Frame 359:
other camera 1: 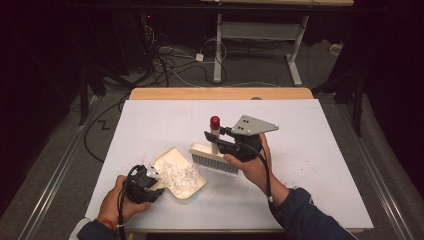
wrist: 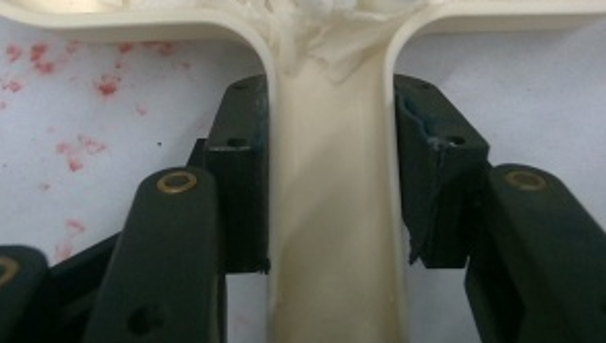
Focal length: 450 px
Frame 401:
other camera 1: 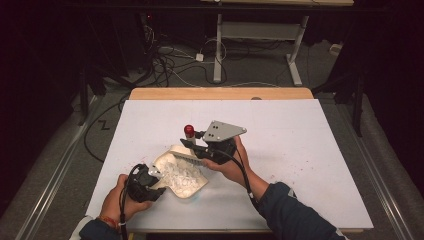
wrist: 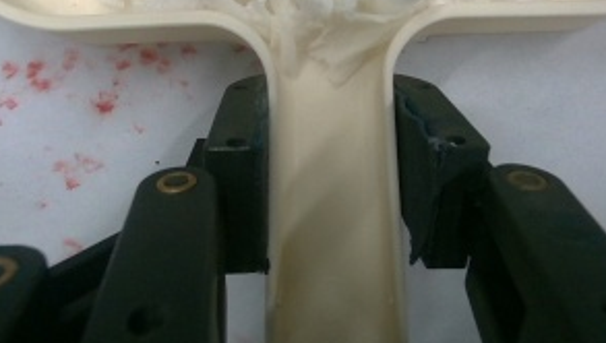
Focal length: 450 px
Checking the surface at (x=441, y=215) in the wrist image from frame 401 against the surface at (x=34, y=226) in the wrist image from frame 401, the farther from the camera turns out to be the surface at (x=34, y=226) in the wrist image from frame 401.
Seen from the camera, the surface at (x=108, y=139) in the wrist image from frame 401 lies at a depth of 11.2 cm.
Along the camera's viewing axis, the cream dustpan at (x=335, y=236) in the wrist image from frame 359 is 9.6 cm out.
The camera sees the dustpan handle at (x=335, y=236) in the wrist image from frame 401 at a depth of 9.5 cm.
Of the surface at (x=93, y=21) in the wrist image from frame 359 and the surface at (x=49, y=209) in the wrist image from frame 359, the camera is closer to the surface at (x=93, y=21) in the wrist image from frame 359.
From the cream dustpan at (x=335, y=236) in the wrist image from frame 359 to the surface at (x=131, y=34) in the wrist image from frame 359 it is 6.3 cm.
